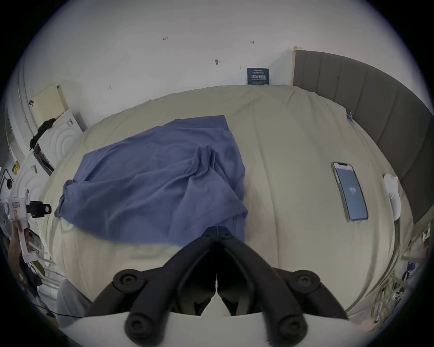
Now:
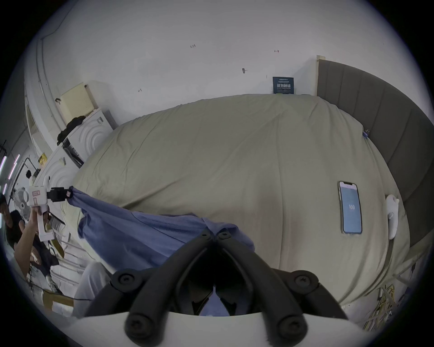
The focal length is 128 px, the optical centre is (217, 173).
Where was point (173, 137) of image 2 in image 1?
[137, 129]
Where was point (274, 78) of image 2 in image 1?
[248, 69]
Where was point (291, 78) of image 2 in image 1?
[267, 70]
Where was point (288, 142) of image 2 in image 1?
[267, 124]
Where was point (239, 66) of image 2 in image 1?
[211, 57]
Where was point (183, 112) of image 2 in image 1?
[151, 105]
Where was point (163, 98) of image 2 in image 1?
[132, 94]
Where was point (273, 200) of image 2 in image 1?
[257, 188]
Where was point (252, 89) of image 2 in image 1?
[226, 81]
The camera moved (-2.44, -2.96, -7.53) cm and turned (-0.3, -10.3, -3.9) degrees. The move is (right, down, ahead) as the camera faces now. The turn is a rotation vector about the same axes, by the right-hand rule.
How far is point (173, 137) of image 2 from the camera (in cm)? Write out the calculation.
Same point in image 1: (137, 129)
Lens distortion: too large to triangulate
Depth by eye: about 56.1 cm
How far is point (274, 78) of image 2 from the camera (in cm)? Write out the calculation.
Same point in image 1: (248, 69)
Lens distortion: too large to triangulate
Depth by eye: about 76.3 cm
